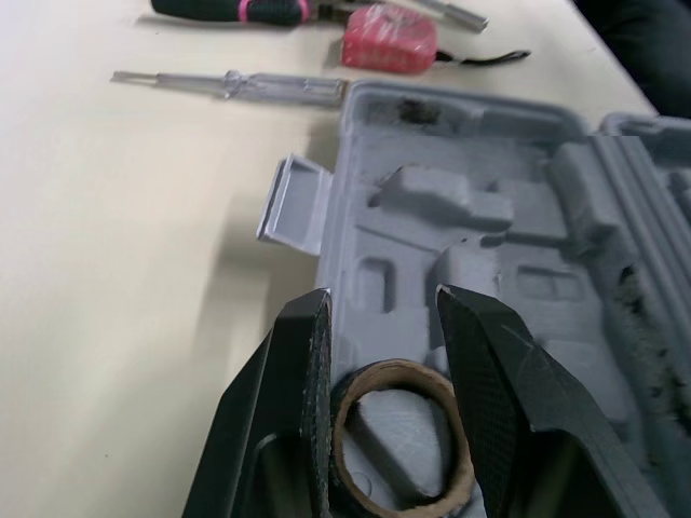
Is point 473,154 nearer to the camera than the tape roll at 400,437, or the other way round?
tape roll at 400,437
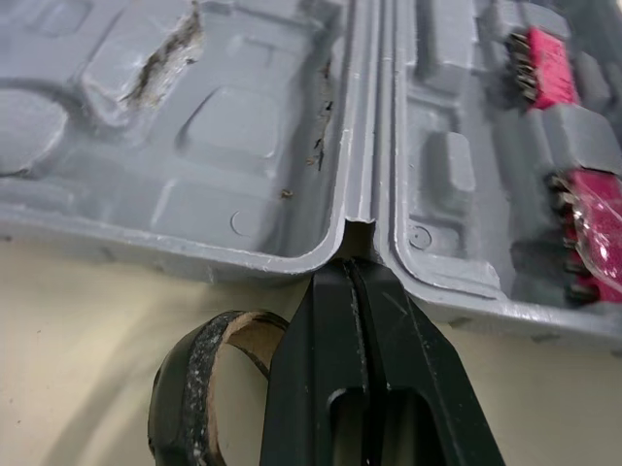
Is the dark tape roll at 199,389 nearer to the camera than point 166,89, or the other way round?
dark tape roll at 199,389
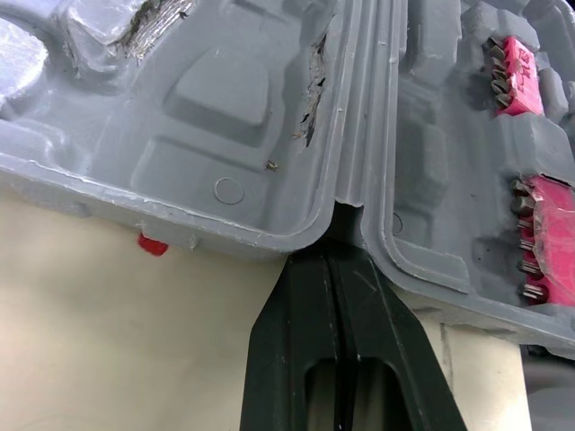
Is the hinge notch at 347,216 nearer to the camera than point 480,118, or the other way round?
hinge notch at 347,216
